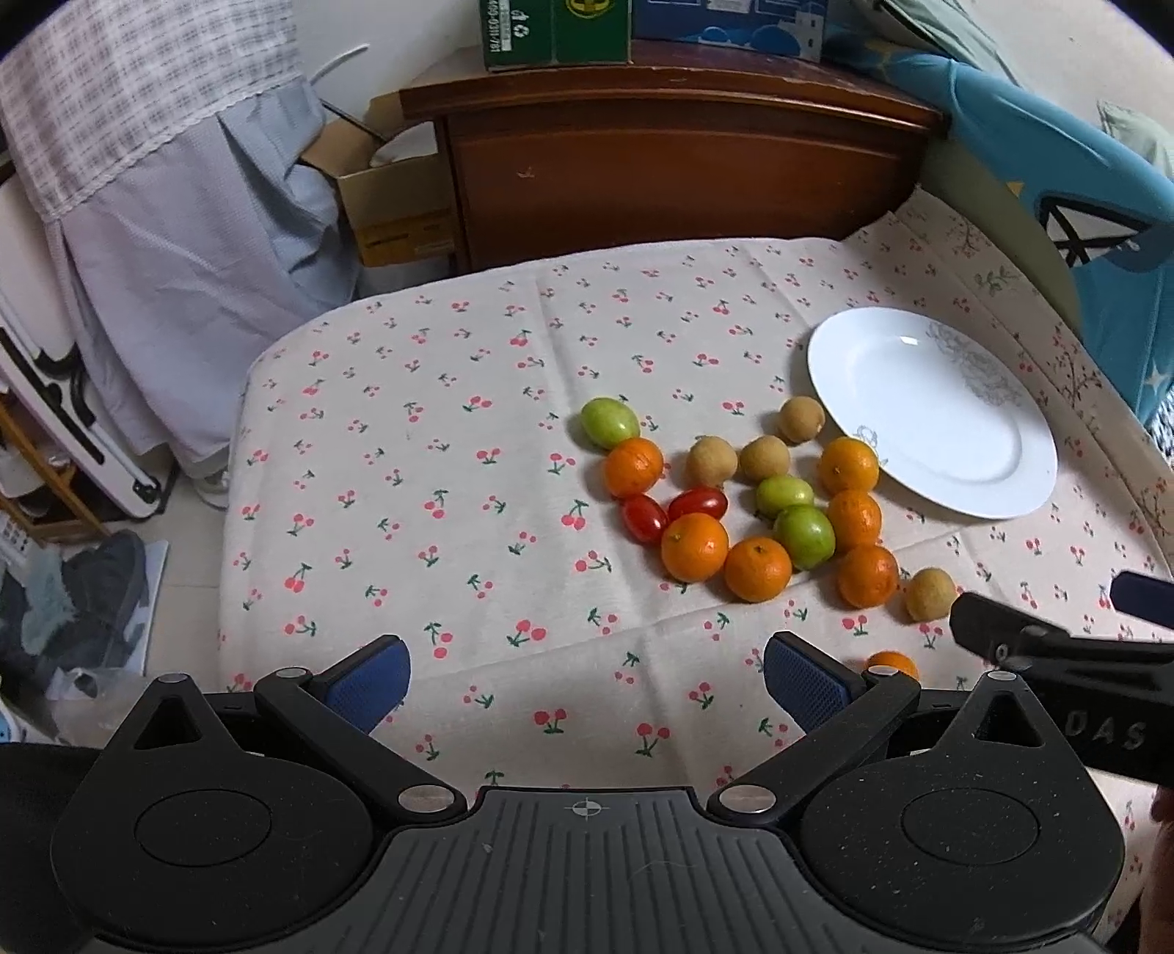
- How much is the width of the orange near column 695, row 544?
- Approx. 1.2 in
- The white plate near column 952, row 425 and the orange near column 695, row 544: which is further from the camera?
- The white plate
